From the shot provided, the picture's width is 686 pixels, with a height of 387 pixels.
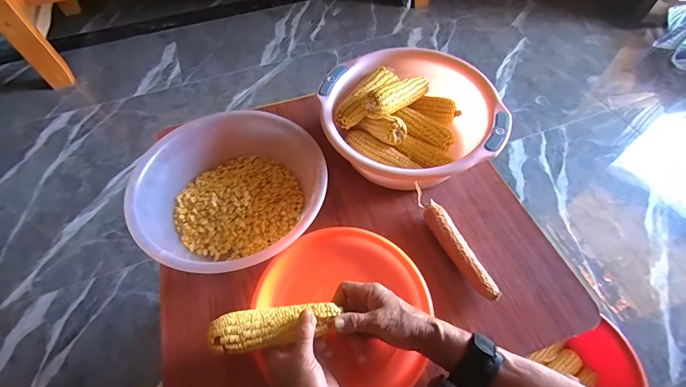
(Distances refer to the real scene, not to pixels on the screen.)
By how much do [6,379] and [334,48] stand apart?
1.60 meters

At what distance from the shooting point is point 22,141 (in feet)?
3.94

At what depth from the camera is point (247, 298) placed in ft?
1.54

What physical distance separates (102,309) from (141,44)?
1.26 metres

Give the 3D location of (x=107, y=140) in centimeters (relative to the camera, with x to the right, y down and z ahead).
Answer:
(-87.2, -19.6, 122.9)

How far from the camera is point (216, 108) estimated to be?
52.20 inches

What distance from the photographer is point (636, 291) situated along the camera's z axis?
99.9cm

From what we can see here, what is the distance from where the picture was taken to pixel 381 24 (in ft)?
5.69

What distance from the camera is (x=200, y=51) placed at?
155.8 centimetres

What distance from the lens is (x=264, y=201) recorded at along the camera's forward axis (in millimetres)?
540

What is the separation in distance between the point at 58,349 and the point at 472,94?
112.2 centimetres

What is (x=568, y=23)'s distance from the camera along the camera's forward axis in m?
2.12

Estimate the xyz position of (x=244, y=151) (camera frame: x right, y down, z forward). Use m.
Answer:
(-0.181, -0.077, 0.609)

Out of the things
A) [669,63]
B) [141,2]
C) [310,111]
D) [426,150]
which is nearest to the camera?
[426,150]

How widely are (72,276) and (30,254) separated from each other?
15.5 cm

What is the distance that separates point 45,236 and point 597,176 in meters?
1.91

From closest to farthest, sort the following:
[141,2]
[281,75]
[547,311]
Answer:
1. [547,311]
2. [281,75]
3. [141,2]

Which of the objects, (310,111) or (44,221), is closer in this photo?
(310,111)

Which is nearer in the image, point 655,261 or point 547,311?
point 547,311

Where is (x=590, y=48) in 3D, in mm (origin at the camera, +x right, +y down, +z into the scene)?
(1426, -832, 1910)

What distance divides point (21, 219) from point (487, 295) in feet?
4.38

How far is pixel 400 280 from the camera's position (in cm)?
48.0

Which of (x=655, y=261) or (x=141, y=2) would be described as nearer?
(x=655, y=261)
